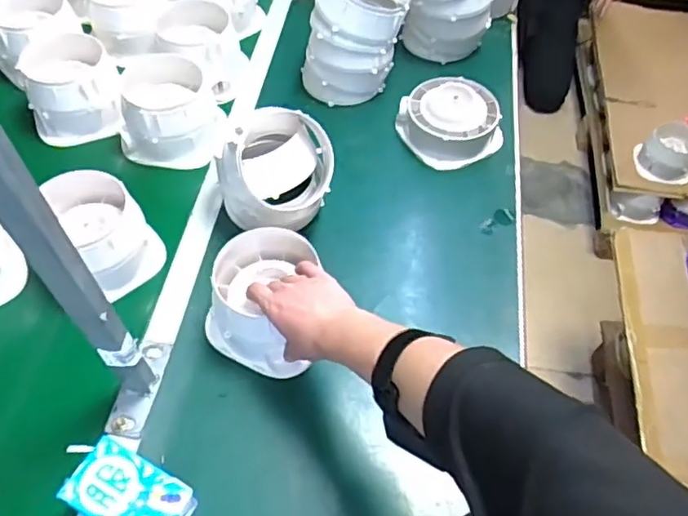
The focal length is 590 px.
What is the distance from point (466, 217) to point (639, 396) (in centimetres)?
45.2

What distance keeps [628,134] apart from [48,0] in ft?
4.49

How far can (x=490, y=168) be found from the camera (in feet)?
2.75

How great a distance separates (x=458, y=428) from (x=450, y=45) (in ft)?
2.43

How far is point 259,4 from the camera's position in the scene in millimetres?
1056

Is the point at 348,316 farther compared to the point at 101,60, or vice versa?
the point at 101,60

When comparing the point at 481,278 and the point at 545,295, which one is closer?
the point at 481,278

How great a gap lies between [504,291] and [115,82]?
1.963ft

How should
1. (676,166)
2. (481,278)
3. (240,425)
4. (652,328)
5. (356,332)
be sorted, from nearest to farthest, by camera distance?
(356,332), (240,425), (481,278), (652,328), (676,166)

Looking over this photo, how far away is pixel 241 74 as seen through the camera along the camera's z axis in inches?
36.66

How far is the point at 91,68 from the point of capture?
816 mm

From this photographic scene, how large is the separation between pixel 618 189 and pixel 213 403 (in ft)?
4.29

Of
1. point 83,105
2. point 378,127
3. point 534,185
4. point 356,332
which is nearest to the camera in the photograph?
point 356,332

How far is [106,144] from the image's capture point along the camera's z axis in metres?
0.86

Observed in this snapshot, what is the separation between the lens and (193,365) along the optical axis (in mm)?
661

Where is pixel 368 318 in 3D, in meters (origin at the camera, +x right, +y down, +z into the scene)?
(0.020, 0.049, 0.483)

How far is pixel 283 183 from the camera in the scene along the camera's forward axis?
2.299 feet

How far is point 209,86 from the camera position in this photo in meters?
0.87

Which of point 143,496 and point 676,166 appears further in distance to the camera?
point 676,166

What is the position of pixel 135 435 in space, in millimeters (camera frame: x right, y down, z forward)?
(-216, 184, 615)

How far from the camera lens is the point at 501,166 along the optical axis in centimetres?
84.0

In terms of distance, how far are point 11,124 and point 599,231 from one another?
142.9 centimetres

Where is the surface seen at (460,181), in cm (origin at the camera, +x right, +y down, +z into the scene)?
(16.4, -10.7, 83.7)
